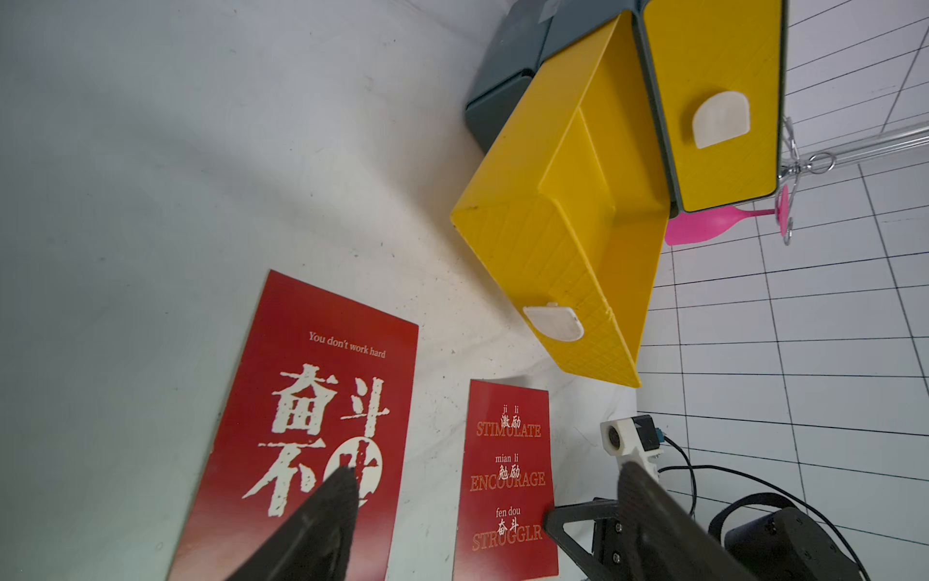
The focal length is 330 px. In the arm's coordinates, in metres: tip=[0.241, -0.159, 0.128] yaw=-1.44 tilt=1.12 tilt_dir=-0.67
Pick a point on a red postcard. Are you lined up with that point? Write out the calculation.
Red postcard: at (317, 406)
Where the gripper would land if it went straight down: (291, 433)
Offset right in the picture ~ 0.011 m
Offset up in the picture ~ 0.010 m
Picture right, in the arm's axes = (cos(yaw), sin(yaw)) = (cos(-1.44), sin(-1.44)) = (0.130, -0.991)
Picture up, in the arm's axes = (-sin(yaw), cos(yaw)) = (0.991, 0.130)
Move = offset right * picture right + offset up * picture up = 0.011 * (0.130, -0.991) + 0.010 * (0.991, 0.130) = (0.011, -0.010) m
Target = tip + move = (0.241, -0.159) + (0.011, -0.010) = (0.252, -0.169) m
Length of the move = sqrt(0.011**2 + (-0.010)**2) = 0.015 m
Lined up (within 0.02 m)? 0.015 < 0.02, so yes
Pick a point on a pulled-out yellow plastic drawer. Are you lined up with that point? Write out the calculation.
Pulled-out yellow plastic drawer: at (559, 214)
Where the gripper would land if it went straight down: (291, 433)
Offset right in the picture ~ 0.048 m
Offset up in the picture ~ 0.091 m
Picture right, in the arm's axes = (cos(yaw), sin(yaw)) = (cos(-1.44), sin(-1.44)) = (0.130, -0.991)
Picture up, in the arm's axes = (-sin(yaw), cos(yaw)) = (0.991, 0.130)
Move = offset right * picture right + offset up * picture up = 0.048 * (0.130, -0.991) + 0.091 * (0.991, 0.130) = (0.096, -0.036) m
Target = tip + move = (0.241, -0.159) + (0.096, -0.036) = (0.337, -0.195) m
Length of the move = sqrt(0.096**2 + (-0.036)**2) = 0.103 m
Lined up (within 0.02 m)? 0.103 >= 0.02, so no
